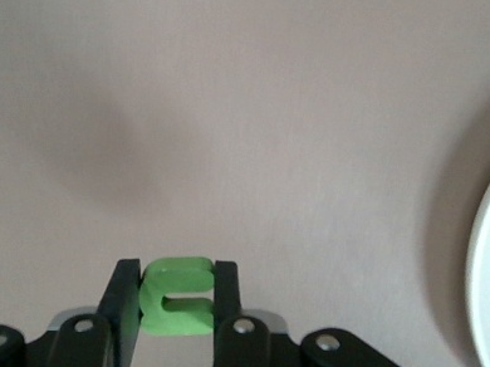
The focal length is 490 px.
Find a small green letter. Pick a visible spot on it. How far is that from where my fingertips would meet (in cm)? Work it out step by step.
Where the fingertips would meet: at (175, 307), depth ≈ 16.4 cm
Small green letter: at (190, 274), depth ≈ 15.4 cm
Forward = object depth − fingertip depth = 15.4 − 16.4 = -1.0 cm
Right of the fingertips ≈ 0.5 cm
Down from the fingertips ≈ -1.4 cm
Distance = √(forward² + right² + down²) = √((-1.0)² + 0.5² + (-1.4)²) = 1.8 cm
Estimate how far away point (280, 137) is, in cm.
22.5
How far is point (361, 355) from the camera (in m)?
0.106
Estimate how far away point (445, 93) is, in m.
0.229
